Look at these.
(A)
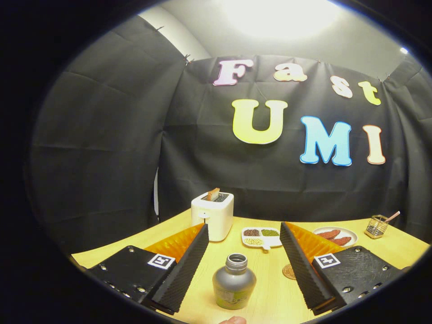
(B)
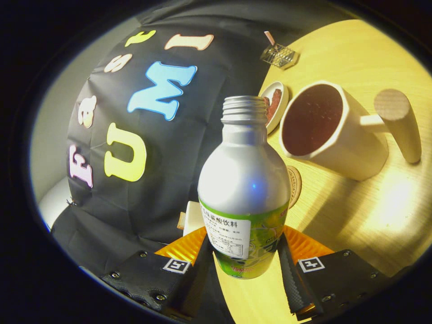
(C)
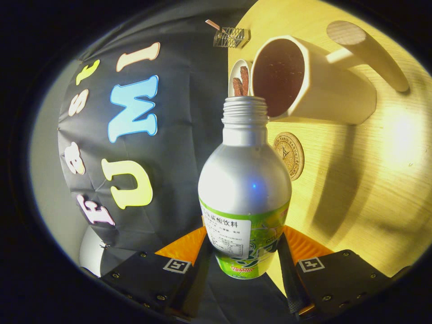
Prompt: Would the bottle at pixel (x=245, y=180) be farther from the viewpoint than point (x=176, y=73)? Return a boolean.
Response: false

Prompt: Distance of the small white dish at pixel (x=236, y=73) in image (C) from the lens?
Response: approximately 40.7 centimetres

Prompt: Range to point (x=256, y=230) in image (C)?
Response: approximately 7.7 centimetres

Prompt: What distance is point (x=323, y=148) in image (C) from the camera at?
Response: approximately 16.6 centimetres

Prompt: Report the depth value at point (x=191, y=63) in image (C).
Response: approximately 55.5 centimetres

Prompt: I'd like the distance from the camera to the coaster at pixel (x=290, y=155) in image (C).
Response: approximately 24.2 centimetres

